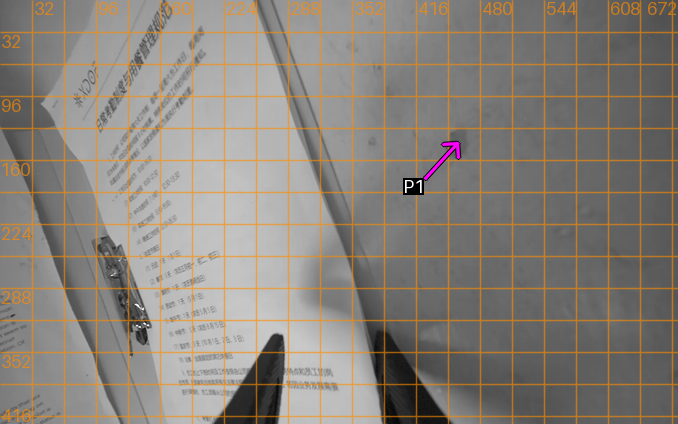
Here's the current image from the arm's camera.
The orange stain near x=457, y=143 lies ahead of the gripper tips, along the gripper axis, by 11 millimetres.
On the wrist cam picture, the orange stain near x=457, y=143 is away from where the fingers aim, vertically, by 73 millimetres up.
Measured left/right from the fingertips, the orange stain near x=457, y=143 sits 41 millimetres right.
